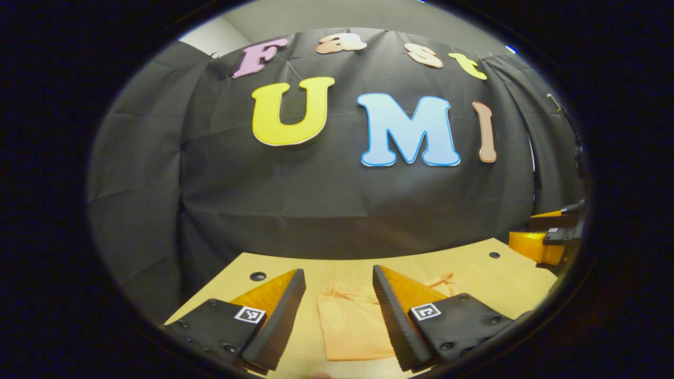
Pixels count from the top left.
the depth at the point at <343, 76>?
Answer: approx. 0.507 m
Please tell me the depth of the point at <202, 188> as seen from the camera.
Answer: approx. 0.610 m
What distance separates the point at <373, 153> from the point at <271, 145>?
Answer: approx. 0.365 m
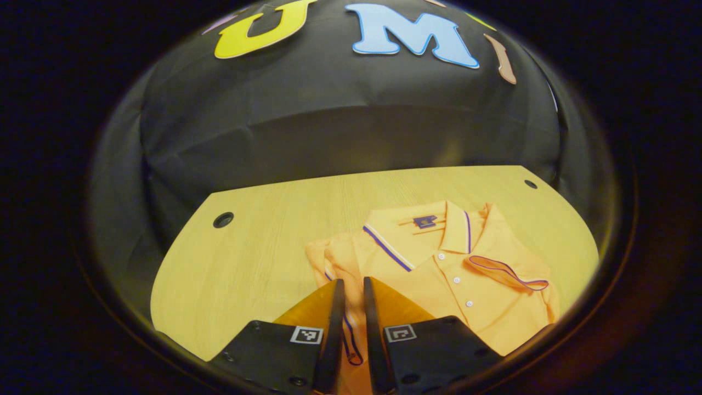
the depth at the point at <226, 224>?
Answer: approx. 0.307 m
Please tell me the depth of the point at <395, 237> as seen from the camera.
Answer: approx. 0.239 m
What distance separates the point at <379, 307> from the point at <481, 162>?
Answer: approx. 0.582 m
